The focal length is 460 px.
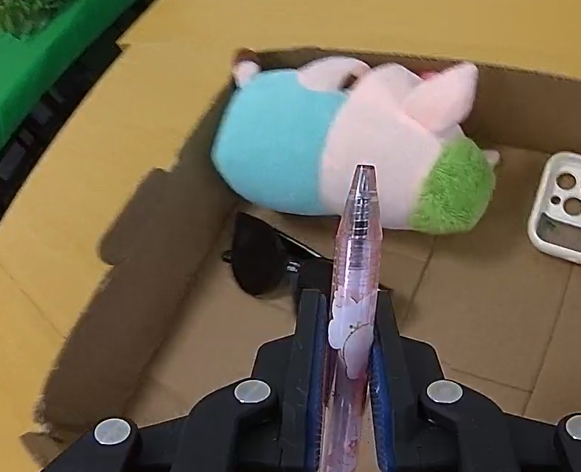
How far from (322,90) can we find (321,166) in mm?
47

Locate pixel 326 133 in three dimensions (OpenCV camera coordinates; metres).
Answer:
(0.020, -0.058, 0.250)

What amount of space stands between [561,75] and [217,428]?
0.792 feet

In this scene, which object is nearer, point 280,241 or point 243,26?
point 280,241

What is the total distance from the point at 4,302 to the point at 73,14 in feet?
2.577

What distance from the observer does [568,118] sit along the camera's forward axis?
22.9cm

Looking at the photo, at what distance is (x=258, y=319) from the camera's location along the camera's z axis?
31.2 cm

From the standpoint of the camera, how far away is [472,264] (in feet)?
0.875

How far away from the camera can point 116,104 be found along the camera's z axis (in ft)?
1.831

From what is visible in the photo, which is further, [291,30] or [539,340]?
[291,30]

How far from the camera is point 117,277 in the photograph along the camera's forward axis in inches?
11.75

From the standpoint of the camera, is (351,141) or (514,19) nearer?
(351,141)

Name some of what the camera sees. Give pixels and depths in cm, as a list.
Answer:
- plush toy (336,152): 24.7 cm

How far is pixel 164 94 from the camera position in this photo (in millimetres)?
517

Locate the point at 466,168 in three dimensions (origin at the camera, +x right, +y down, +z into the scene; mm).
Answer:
(92, -34, 222)

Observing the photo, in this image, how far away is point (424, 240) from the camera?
0.287 metres

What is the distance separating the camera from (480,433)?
0.210 ft

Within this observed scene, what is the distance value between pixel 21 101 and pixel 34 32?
0.293 meters
